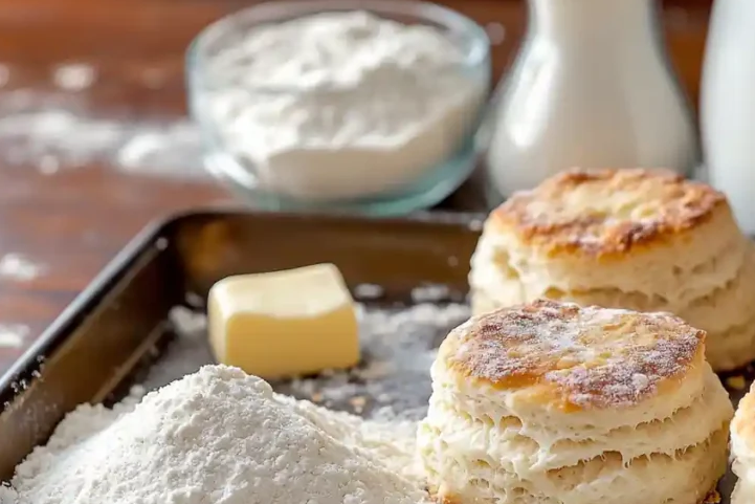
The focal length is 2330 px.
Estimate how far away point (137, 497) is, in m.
0.529
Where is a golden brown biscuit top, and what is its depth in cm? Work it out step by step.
Position in the image: (575, 352)
Edges: (440, 348), (702, 357)
Span in pixels = √((702 − 440)² + (357 − 348)²) = 262 px
Real span ≈ 6.1 cm
Distance = focal length × real span / span in pixels = 2330 × 6.1 / 262 = 54.2 cm
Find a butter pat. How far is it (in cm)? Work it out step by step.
Position in the image: (284, 322)
Edges: (208, 322), (356, 323)
Span in pixels = √((356 − 208)² + (323 − 322)²) = 148 px
Real span ≈ 3.9 cm
Distance = focal length × real span / span in pixels = 2330 × 3.9 / 148 = 61.4 cm
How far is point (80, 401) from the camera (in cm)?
59.4
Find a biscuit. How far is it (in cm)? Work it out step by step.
Position in the image: (574, 422)
Edges: (426, 416), (726, 429)
Span in pixels = √((726 − 426)² + (429 − 416)²) = 300 px
Real span ≈ 6.9 cm
Distance = focal length × real span / span in pixels = 2330 × 6.9 / 300 = 53.6 cm
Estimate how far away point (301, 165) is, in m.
0.680
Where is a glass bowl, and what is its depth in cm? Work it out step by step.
Position in the image: (336, 114)
Edges: (190, 108), (480, 121)
Span in pixels = √((480 − 190)² + (121 − 108)²) = 290 px
Real span ≈ 8.6 cm
Distance = focal length × real span / span in pixels = 2330 × 8.6 / 290 = 69.1 cm
